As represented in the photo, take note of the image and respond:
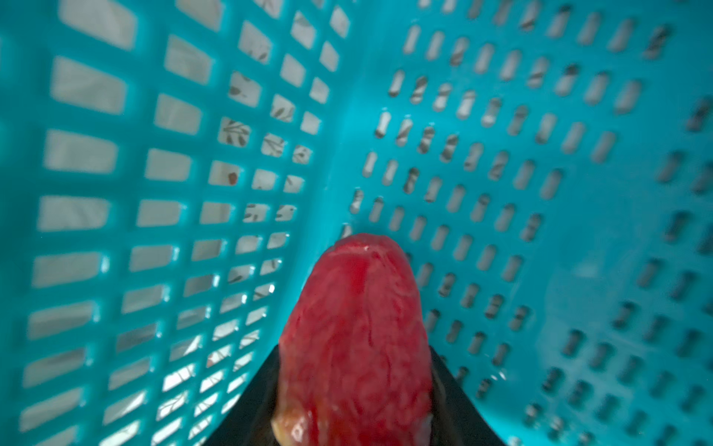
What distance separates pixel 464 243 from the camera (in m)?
0.097

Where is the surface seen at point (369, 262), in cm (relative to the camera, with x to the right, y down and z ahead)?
(0.5, 1.3, 8.1)

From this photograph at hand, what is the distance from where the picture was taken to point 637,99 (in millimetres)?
79

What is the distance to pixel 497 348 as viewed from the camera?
0.097m

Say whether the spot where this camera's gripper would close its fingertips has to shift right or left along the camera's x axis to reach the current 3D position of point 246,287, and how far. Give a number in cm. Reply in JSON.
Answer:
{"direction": "left", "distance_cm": 4.4}

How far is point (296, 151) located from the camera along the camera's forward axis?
0.327 feet

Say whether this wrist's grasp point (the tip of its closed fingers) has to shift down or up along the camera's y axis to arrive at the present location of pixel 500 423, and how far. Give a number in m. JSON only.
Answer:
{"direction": "down", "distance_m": 0.025}

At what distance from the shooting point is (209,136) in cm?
6.8

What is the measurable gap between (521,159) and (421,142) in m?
0.035

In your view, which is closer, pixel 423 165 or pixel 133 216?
pixel 133 216

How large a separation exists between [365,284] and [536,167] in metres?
0.071

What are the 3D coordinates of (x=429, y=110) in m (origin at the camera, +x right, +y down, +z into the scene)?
(0.029, -0.039, 0.095)

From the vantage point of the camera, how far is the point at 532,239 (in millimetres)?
90

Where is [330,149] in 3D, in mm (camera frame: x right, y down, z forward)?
(-10, -28, 104)

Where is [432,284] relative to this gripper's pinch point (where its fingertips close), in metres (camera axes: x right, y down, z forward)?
(0.031, -0.026, 0.006)

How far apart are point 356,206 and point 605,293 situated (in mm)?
92

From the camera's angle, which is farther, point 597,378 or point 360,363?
point 597,378

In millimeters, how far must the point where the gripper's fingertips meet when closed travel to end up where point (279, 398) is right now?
37

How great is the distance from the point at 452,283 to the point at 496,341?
2.6 cm

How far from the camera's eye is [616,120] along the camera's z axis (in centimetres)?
8.1

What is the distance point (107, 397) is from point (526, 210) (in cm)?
14.5

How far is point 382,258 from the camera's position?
3.27 inches

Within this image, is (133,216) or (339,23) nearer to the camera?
(133,216)

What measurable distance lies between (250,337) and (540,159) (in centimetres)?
13.5

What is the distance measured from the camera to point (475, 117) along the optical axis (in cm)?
9.1
